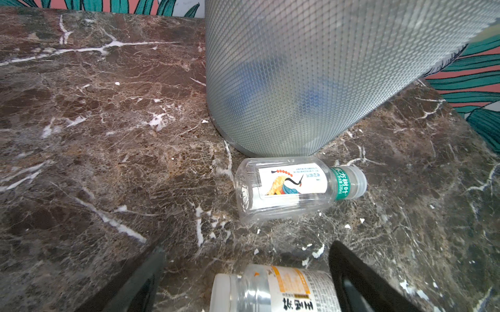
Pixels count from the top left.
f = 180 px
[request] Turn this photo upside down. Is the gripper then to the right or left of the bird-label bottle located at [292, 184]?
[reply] right
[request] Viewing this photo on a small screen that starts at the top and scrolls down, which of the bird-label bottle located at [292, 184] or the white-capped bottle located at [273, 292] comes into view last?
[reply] the white-capped bottle
